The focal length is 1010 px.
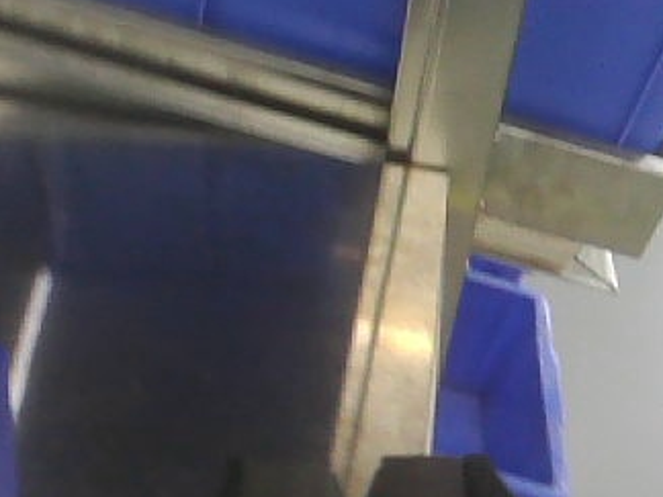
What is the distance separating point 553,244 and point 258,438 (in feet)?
1.150

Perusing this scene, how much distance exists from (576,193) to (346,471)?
1.094 ft

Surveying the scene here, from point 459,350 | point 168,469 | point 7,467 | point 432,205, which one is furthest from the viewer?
point 459,350

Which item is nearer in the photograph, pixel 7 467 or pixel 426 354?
pixel 7 467

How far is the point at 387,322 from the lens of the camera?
48.8 centimetres

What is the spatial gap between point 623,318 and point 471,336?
59.2 centimetres

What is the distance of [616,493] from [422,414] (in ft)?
3.725

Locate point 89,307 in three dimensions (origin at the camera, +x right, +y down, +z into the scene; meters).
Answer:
(-0.113, 0.028, 0.476)

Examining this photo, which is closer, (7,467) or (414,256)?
(7,467)

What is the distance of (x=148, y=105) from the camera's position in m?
0.657

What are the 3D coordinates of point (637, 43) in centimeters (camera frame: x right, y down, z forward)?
(19.3, -13.0, 63.8)

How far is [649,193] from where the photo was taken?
66.1 centimetres

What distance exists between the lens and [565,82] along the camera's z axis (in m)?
0.656

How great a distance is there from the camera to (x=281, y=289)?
1.653 ft

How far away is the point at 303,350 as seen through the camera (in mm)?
463

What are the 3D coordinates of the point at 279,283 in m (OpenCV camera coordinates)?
(-0.026, 0.018, 0.509)

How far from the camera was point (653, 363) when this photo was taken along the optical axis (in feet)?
5.677

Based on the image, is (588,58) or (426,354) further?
(588,58)

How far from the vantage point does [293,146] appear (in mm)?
646

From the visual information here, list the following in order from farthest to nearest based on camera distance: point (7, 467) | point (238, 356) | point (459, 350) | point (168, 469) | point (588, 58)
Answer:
point (459, 350)
point (588, 58)
point (238, 356)
point (168, 469)
point (7, 467)

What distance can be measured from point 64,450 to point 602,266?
1.422 ft

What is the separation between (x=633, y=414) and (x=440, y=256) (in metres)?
1.176

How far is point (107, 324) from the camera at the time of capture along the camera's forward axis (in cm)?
46.7
